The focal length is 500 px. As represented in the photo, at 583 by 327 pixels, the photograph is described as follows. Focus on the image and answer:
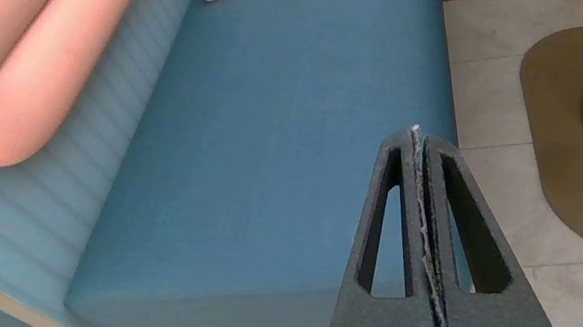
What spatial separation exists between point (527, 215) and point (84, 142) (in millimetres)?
868

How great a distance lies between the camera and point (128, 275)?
68.1 cm

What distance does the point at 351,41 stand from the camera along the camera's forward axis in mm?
855

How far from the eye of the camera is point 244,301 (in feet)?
2.066

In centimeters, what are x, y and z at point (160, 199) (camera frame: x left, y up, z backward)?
(18.1, -5.2, -75.2)

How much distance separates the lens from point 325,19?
2.998ft

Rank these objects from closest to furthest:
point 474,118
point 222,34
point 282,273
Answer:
1. point 282,273
2. point 222,34
3. point 474,118

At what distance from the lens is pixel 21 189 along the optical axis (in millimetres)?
652

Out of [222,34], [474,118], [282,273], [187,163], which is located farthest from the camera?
[474,118]

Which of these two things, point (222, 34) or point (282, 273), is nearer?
point (282, 273)

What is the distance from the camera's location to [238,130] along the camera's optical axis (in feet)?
2.612

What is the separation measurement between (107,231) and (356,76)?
1.404 feet

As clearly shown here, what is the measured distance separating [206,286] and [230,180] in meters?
0.161

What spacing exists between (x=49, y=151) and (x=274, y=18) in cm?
46.1

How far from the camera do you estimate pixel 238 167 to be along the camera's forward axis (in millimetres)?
745

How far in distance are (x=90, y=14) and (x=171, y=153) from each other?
0.222m

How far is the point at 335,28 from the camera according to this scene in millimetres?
889

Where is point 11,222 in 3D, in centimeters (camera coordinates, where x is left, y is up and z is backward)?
(31.9, -6.9, -63.7)

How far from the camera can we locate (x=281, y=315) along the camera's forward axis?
66.9 centimetres

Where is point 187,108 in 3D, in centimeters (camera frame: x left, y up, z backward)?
(16.7, 9.1, -87.0)

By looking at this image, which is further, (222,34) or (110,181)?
(222,34)

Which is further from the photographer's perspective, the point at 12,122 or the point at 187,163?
the point at 187,163

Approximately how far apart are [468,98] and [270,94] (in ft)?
2.283
